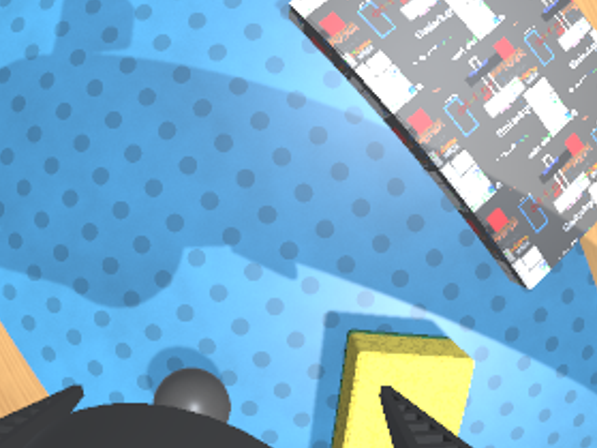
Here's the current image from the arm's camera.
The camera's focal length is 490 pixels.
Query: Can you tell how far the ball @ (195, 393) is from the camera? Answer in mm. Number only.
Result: 217
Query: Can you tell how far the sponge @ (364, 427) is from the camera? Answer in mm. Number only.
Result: 216
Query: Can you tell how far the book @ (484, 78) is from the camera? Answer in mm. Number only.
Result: 220
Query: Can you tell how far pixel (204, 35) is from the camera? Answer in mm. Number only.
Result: 237
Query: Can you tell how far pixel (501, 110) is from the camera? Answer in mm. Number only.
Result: 222
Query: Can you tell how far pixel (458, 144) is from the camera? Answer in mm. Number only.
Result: 222
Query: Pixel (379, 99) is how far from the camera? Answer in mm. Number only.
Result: 222
